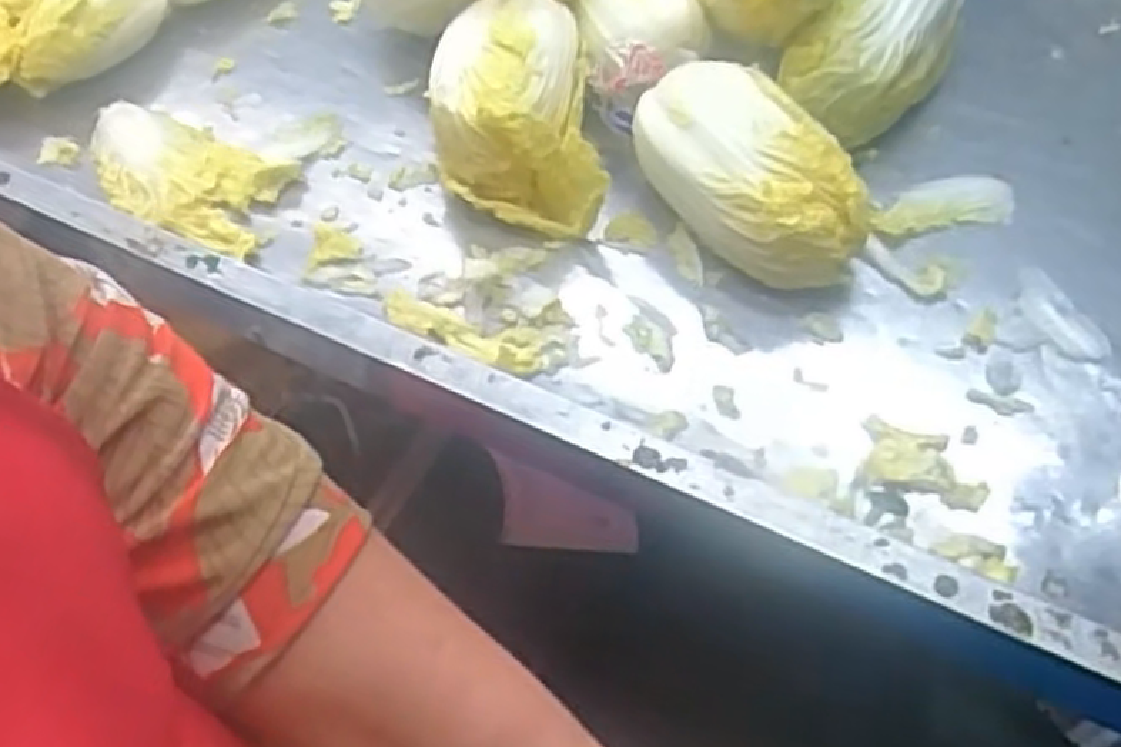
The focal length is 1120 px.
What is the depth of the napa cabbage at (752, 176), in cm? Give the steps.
Edge pixels: (656, 82), (848, 276)
True size ≈ 13.9 cm
Size in the image = √((848 - 656)² + (276 - 82)²) = 273 px
Distance from the camera = focal length · true size / size in the image = 1120 · 13.9 / 273 = 57.0 cm
